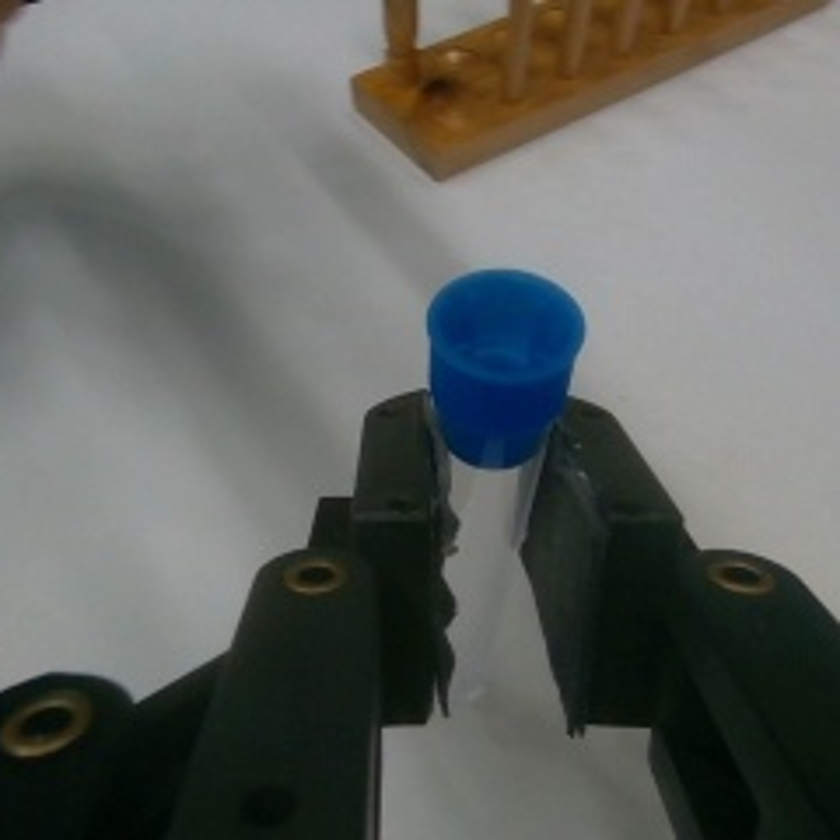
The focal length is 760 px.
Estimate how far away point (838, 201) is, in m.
0.294
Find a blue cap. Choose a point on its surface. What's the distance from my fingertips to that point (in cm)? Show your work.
Where the fingertips would meet: pixel (468, 463), depth ≈ 11.2 cm
Blue cap: pixel (505, 358), depth ≈ 7.1 cm
Forward = object depth - fingertip depth = 7.1 - 11.2 = -4.1 cm
Right of the fingertips ≈ 0.0 cm
Down from the fingertips ≈ -1.2 cm
Total distance = √(forward² + right² + down²) = √((-4.1)² + 0.0² + (-1.2)²) = 4.3 cm
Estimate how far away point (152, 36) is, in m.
0.384
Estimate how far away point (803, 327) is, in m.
0.257
